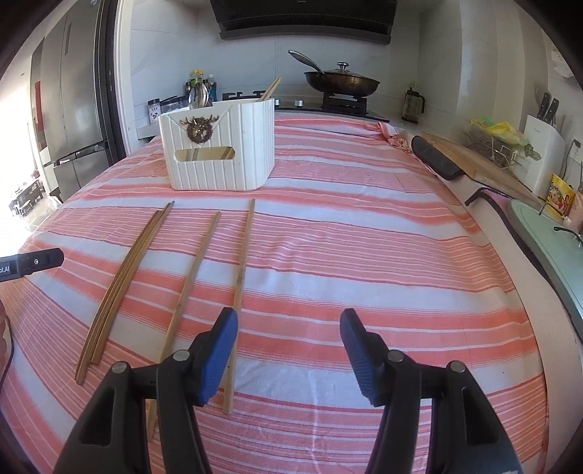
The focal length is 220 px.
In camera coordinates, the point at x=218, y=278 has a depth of 18.5 cm.
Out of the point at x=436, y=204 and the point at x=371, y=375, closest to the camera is the point at x=371, y=375.
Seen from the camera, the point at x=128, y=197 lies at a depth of 30.6 cm.
